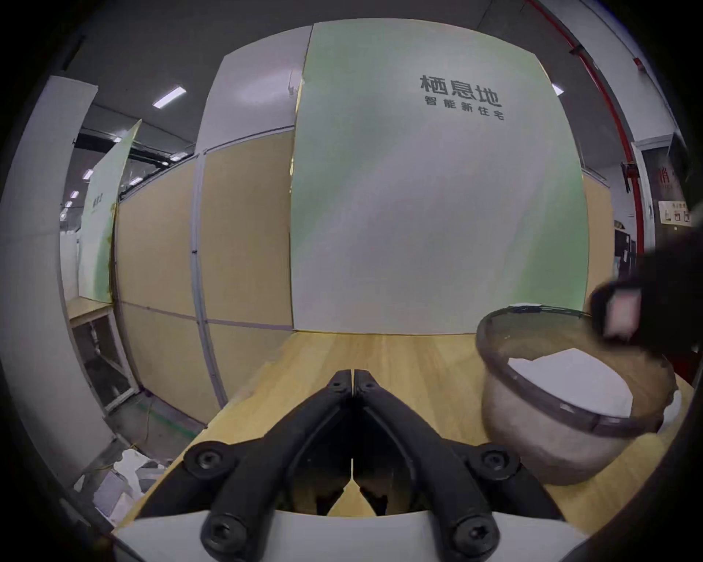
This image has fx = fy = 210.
| camera proximity the surface at (262, 350) vs the surface at (346, 344) | The surface at (346, 344). |
| the surface at (425, 354) depth estimate | 18.8 inches. |
| more distant: the surface at (259, 382) or the surface at (257, 201) | The surface at (257, 201). |
| camera range to the surface at (240, 287) | 24.8 inches. |
| the surface at (238, 164) z distance from camera | 22.5 inches. |
| est. distance the surface at (346, 344) to the surface at (425, 354) | 8.2 inches. |
